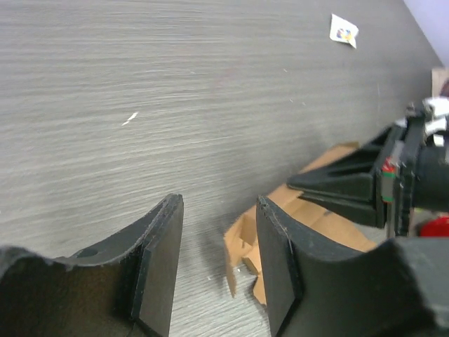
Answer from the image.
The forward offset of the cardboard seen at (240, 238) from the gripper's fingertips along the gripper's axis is 34 millimetres.
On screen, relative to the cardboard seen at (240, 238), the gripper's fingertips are higher.
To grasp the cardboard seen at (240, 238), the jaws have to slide right.
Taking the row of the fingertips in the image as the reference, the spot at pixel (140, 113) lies above it.
